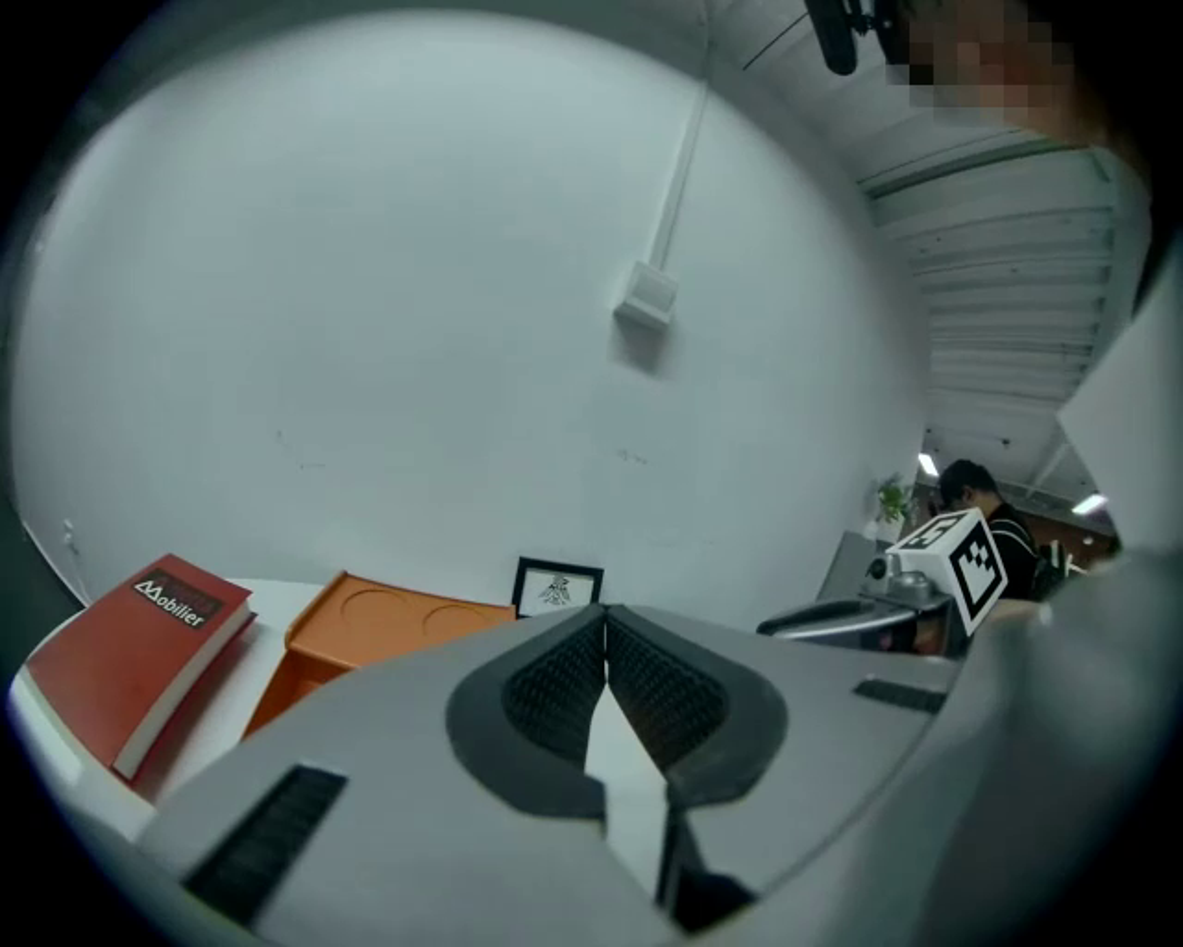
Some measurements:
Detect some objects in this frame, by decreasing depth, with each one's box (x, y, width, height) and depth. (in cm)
black picture frame: [512, 557, 92, 63], 45.0 cm
white electrical box: [614, 261, 64, 68], 39.5 cm

